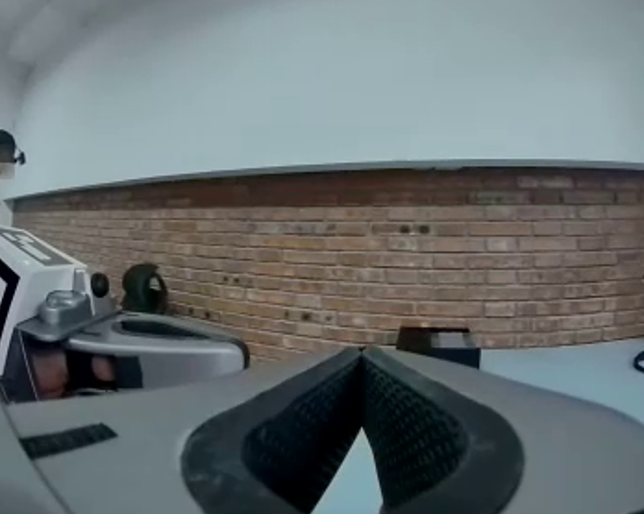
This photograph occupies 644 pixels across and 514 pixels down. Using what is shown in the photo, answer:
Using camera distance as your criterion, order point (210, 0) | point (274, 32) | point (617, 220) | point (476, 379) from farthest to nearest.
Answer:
point (210, 0)
point (274, 32)
point (617, 220)
point (476, 379)

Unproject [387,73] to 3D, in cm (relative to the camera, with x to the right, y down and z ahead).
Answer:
(22.7, -66.8, 84.8)

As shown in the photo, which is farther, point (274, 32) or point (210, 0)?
point (210, 0)

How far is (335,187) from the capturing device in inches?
42.67

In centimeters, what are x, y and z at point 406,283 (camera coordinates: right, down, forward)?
(31.3, 10.6, 101.2)

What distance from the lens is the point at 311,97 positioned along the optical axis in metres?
0.951

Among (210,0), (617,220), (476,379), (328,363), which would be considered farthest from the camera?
(210,0)

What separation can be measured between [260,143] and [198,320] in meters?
0.900

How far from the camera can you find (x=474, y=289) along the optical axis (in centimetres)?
92.6

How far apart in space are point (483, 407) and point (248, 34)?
1.503 m

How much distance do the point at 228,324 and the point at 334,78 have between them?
1.156m

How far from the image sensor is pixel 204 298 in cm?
133.1

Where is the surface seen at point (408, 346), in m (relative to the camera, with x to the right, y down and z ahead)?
(0.259, 0.284, 0.828)

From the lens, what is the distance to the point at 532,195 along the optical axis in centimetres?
82.9

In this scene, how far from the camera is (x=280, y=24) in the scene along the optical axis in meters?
0.984

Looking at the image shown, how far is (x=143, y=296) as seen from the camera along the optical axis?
1.103m

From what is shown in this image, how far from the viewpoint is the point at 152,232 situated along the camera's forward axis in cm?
144.4

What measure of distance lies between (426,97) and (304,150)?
48.5cm

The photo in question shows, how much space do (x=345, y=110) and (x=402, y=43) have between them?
352 millimetres

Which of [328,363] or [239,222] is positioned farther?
[239,222]

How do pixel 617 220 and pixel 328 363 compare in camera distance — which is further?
pixel 617 220

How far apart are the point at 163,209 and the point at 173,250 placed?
0.750 ft

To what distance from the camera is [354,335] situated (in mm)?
1088
